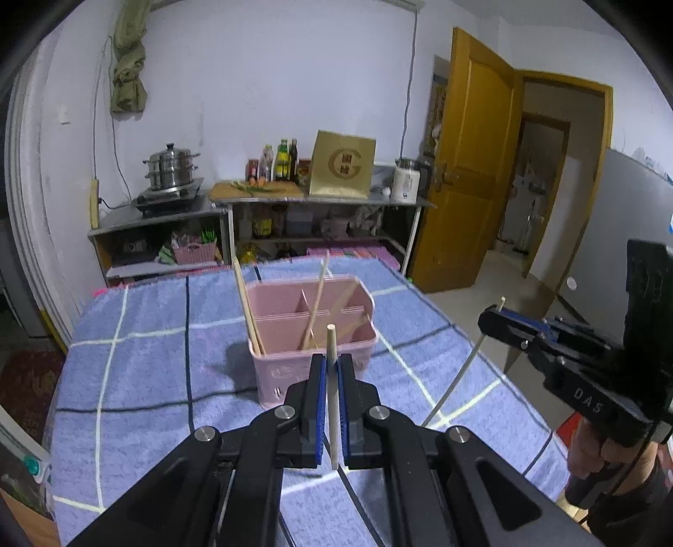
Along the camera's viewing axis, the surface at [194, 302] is 46.3 centimetres out.
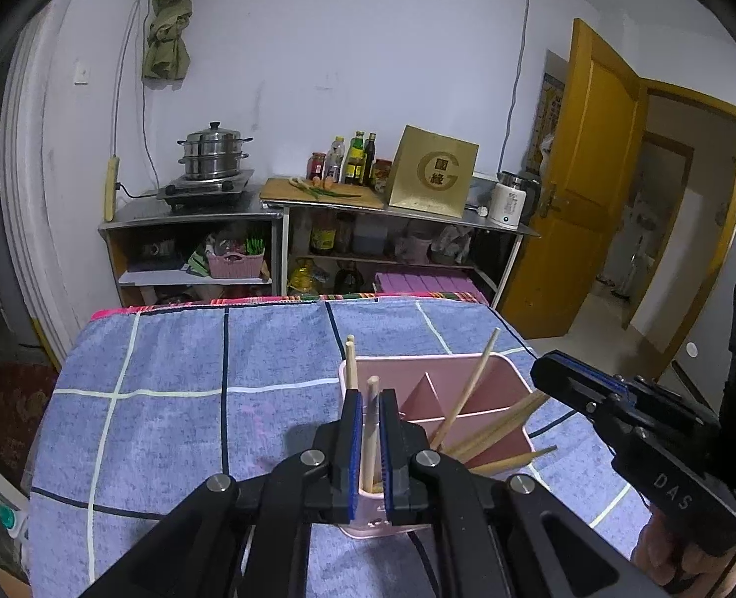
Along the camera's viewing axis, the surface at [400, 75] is 116.8 centimetres out.
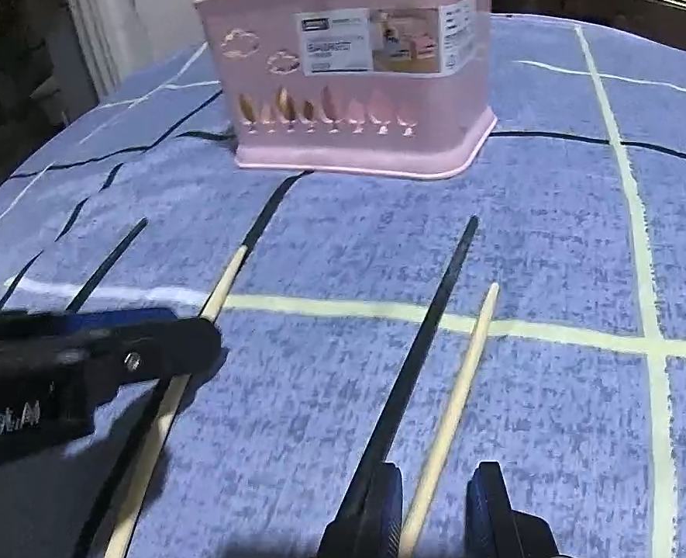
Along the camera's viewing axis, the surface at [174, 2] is 109.2 centimetres out.
